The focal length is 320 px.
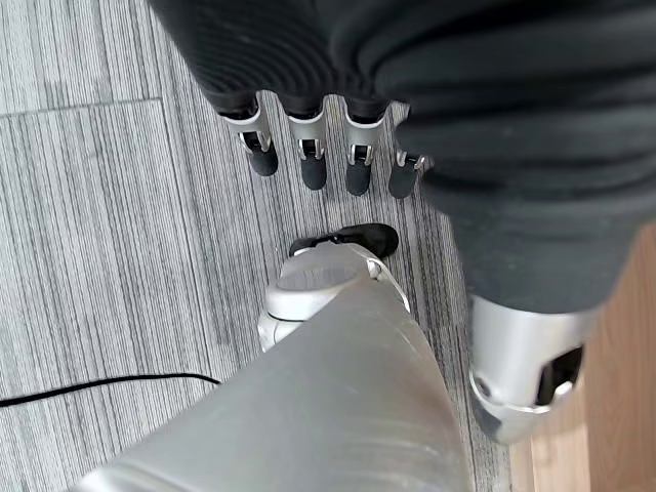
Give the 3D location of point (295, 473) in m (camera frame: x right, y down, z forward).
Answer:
(-0.010, 0.052, 0.080)

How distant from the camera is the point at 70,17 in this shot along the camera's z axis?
19.39 inches

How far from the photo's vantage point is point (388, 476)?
0.284ft

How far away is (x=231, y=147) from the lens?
530 millimetres

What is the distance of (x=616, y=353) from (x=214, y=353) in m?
0.674

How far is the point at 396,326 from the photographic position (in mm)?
173

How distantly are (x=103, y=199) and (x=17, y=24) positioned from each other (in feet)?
0.960

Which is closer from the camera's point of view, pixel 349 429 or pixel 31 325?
pixel 349 429

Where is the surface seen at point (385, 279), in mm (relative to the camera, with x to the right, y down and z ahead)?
(44, 13, 281)

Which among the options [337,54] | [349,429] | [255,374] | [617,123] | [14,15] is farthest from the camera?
[14,15]

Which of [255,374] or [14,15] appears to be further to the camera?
[14,15]

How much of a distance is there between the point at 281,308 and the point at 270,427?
0.124 metres

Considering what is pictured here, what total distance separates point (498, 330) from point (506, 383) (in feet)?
0.055

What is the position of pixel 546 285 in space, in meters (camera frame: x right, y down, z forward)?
(0.040, 0.004, 0.061)

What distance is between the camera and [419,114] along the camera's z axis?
6.2 cm

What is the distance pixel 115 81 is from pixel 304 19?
0.608 meters

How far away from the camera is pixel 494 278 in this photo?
0.218ft

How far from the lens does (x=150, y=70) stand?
20.08 inches

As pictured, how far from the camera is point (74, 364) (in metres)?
0.523

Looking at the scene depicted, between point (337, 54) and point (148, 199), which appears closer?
point (337, 54)

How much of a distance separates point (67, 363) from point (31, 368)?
5.5 cm

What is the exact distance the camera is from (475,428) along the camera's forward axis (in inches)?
24.12

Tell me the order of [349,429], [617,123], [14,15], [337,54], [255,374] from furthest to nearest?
[14,15], [255,374], [349,429], [337,54], [617,123]
